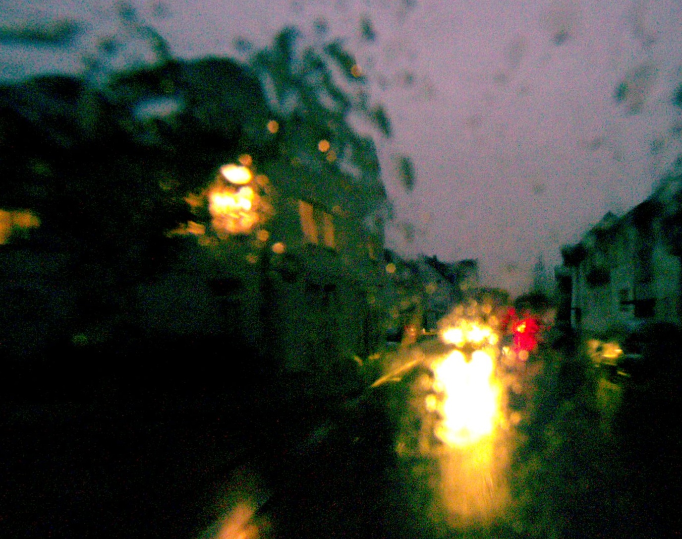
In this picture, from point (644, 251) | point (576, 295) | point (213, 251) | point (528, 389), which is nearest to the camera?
point (528, 389)

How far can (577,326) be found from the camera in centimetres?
3679

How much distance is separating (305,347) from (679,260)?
1549cm

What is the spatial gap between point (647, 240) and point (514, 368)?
12320 mm

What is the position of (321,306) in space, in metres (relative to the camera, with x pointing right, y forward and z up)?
(-0.59, 15.04, -1.21)

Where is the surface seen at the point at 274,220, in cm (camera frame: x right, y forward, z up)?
(-168, 1318, 126)

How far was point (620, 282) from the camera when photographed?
80.0 ft

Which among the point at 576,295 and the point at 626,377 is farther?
the point at 576,295

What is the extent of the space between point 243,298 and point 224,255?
1.31 m

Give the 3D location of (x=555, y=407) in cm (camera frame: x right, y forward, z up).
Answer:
(391, 753, -252)

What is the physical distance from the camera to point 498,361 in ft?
56.2

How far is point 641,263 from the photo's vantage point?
21003 millimetres

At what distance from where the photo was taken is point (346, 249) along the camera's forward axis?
17073 millimetres

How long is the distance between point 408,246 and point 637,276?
5831 centimetres

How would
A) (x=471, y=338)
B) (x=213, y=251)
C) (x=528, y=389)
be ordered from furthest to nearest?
(x=471, y=338) → (x=213, y=251) → (x=528, y=389)

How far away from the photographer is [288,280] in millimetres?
12139

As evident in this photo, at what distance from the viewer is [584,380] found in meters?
11.1

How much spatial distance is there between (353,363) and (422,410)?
9.12 m

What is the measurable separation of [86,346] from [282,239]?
18.7 ft

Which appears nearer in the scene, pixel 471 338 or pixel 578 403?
pixel 578 403

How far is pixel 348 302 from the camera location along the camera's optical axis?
1710 centimetres

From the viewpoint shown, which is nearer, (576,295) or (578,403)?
(578,403)

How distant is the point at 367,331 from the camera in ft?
62.3
